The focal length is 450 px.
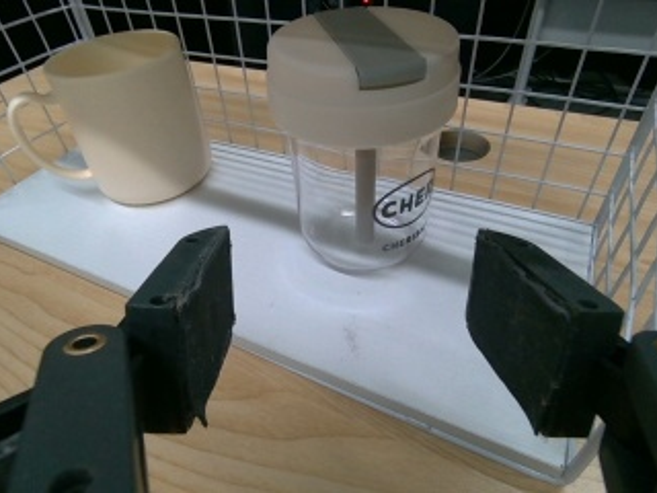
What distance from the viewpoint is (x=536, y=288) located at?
0.263 ft

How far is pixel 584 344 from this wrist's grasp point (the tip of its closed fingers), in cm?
5.4

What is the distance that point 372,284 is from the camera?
238 mm

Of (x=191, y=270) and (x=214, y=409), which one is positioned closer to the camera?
(x=191, y=270)

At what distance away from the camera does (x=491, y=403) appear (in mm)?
186

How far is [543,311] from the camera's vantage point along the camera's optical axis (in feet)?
0.26

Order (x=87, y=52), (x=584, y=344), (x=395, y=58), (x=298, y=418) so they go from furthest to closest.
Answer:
(x=87, y=52) → (x=298, y=418) → (x=395, y=58) → (x=584, y=344)

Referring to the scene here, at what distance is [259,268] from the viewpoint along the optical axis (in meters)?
0.25

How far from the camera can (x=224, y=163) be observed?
0.33 m

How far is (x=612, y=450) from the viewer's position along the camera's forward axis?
0.07m

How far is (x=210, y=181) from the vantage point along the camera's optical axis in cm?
31.7

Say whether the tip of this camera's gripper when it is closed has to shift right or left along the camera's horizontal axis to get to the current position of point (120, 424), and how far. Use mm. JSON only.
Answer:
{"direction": "left", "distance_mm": 31}

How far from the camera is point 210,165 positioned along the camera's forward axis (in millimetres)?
321

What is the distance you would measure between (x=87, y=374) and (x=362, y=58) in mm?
144

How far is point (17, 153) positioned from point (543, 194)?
44.7 centimetres

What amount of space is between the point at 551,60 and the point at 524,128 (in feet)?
5.71

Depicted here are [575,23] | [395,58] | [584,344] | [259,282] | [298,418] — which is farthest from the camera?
[575,23]

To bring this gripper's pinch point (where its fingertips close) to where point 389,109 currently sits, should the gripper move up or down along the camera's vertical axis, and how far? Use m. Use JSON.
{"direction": "up", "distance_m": 0.059}

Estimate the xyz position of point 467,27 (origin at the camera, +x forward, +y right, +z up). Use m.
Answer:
(1.435, 0.443, 0.700)

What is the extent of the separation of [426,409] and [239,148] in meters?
0.24

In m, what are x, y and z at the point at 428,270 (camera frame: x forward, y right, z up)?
(0.242, 0.053, -0.013)

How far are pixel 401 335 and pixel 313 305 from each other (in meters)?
0.05

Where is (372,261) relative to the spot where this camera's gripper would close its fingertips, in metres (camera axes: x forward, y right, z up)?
(0.117, 0.017, 0.001)

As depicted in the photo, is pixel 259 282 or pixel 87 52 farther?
pixel 87 52

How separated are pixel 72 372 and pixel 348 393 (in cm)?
15.9

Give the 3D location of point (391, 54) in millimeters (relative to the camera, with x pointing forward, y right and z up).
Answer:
(166, 23, 71)

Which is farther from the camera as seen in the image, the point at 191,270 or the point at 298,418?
the point at 298,418
